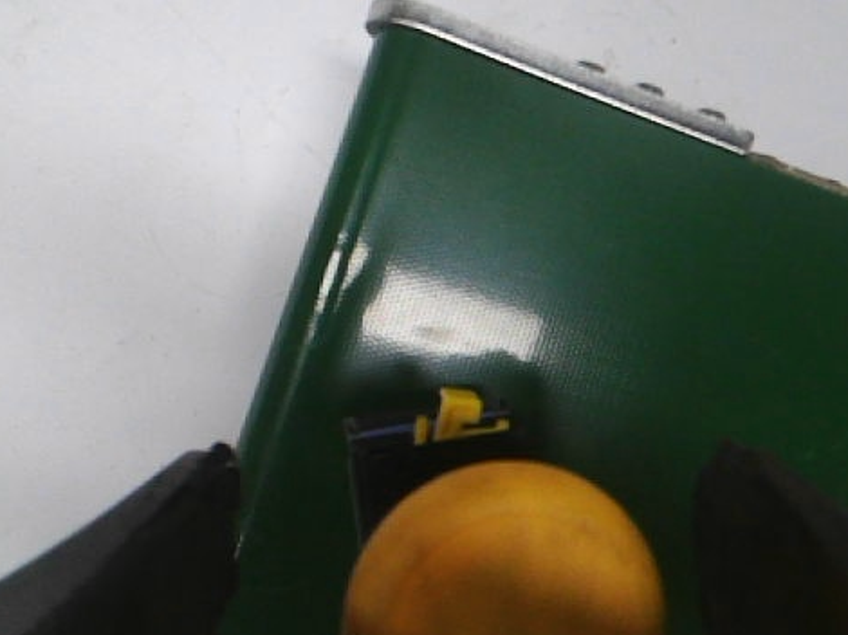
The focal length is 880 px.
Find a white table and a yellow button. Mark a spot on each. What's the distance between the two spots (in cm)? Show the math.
White table: at (73, 184), depth ≈ 22.9 cm
Yellow button: at (506, 617), depth ≈ 12.4 cm
Offset across the image ≈ 13.1 cm
Depth offset = 22.9 - 12.4 = 10.5 cm
Total distance = √(offset across the image² + depth offset²) = √(13.1² + 10.5²) = 16.8 cm
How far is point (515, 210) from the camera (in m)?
0.18
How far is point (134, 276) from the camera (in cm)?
23.2
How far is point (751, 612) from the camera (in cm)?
10.9
